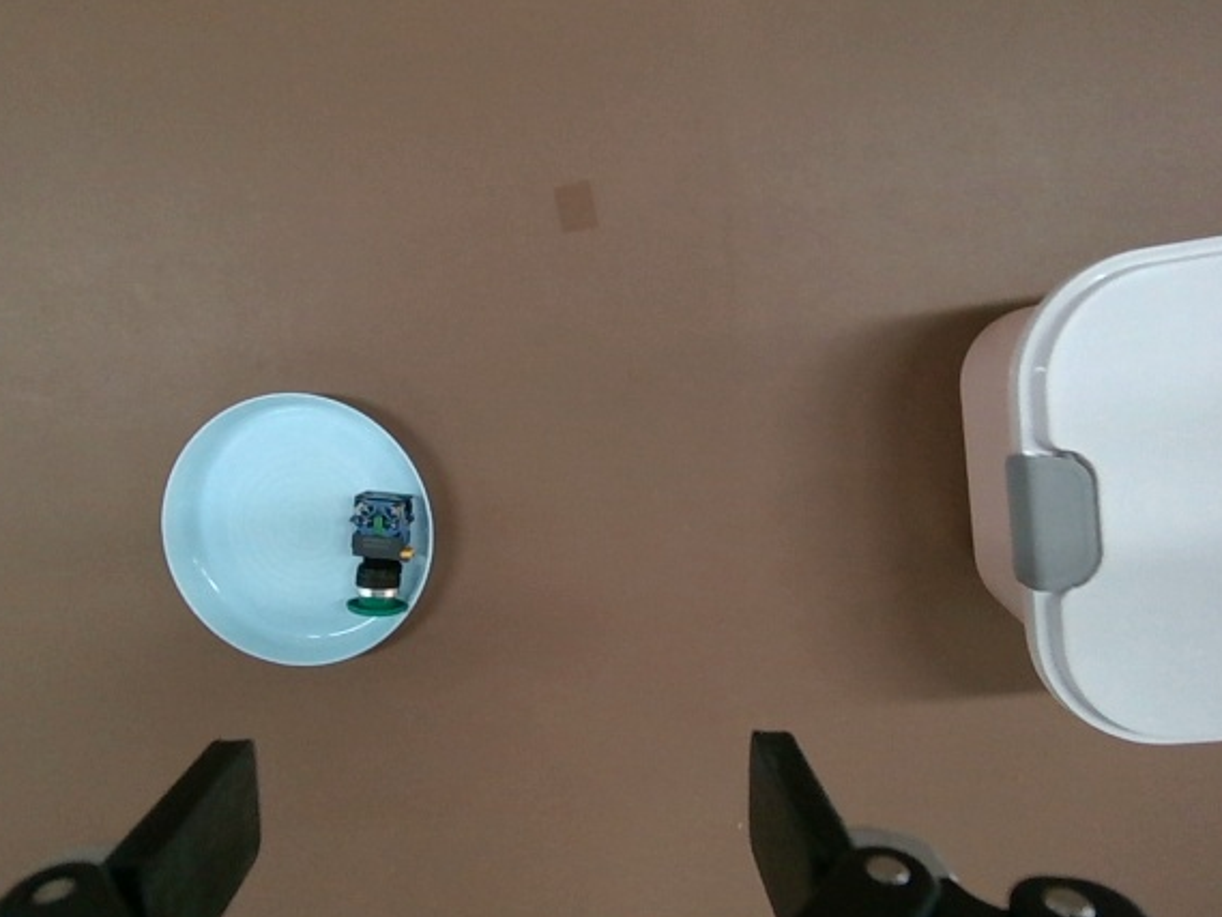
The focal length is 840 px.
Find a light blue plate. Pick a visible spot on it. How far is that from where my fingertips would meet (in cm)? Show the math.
Where the fingertips would meet: at (508, 749), depth ≈ 16.4 cm
Light blue plate: at (265, 484), depth ≈ 56.4 cm
Forward = object depth - fingertip depth = 56.4 - 16.4 = 40.0 cm
Right of the fingertips ≈ -19.1 cm
Down from the fingertips ≈ -2.8 cm
Straight-line distance = sqrt(forward^2 + right^2 + down^2) = sqrt(40.0^2 + (-19.1)^2 + (-2.8)^2) = 44.4 cm
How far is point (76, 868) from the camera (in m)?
0.11
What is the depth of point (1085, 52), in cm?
50.2
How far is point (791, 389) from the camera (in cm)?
53.6
